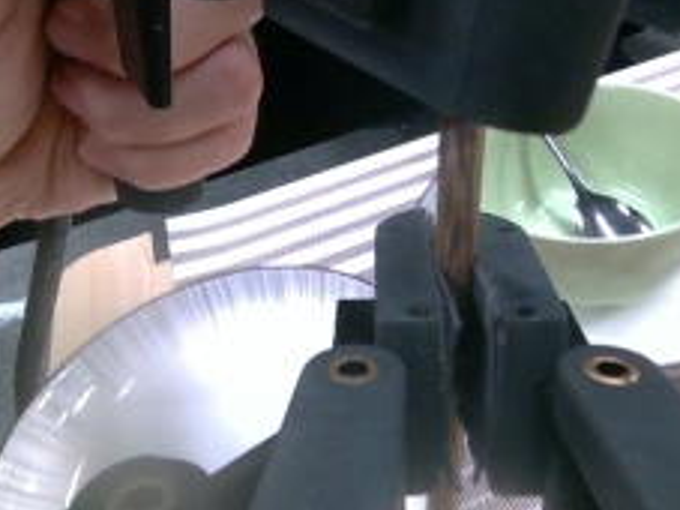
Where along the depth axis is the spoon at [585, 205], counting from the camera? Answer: 30.6 cm
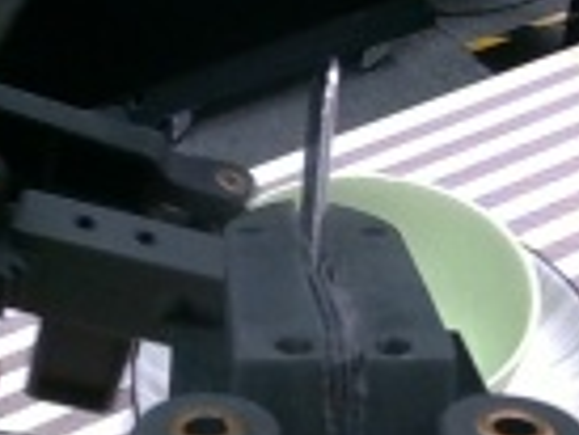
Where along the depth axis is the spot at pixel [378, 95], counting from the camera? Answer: 177.0 cm
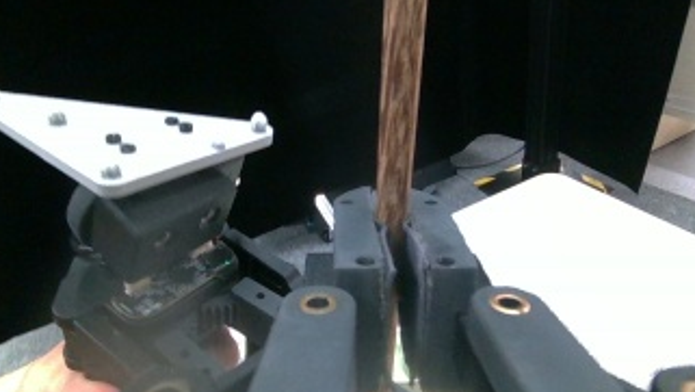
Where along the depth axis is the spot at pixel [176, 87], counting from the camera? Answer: 112.8 cm
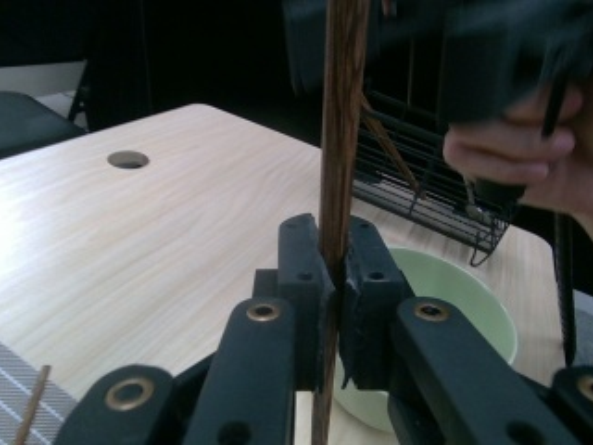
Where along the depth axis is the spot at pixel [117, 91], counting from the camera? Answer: 153.3 cm
